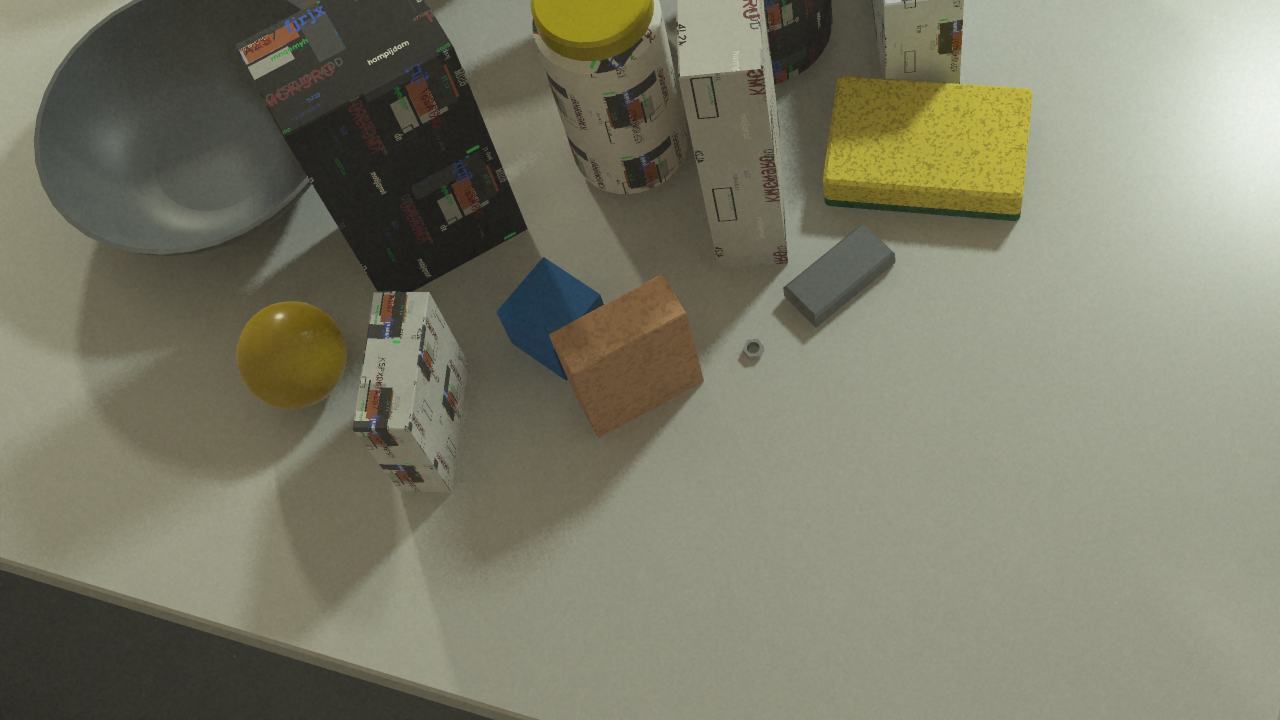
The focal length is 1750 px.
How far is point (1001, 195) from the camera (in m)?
0.903
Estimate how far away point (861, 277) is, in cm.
90.9
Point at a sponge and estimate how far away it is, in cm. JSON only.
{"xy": [928, 148], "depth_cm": 91.9}
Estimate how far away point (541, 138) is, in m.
0.986
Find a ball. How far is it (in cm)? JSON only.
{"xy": [291, 355], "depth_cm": 89.0}
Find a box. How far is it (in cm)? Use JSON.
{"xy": [386, 135], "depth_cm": 83.3}
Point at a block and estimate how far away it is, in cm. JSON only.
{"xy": [545, 311], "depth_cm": 89.7}
